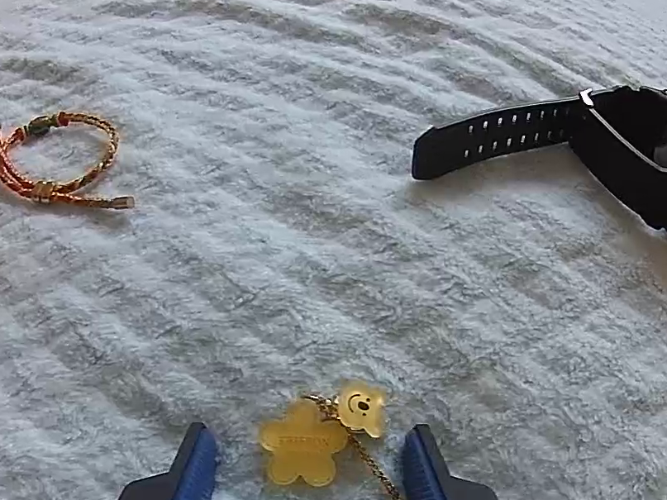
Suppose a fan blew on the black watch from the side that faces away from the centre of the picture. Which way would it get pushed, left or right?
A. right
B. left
B
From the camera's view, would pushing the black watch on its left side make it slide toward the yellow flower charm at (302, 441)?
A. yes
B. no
B
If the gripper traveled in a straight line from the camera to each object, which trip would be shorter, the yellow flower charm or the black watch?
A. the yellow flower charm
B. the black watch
A
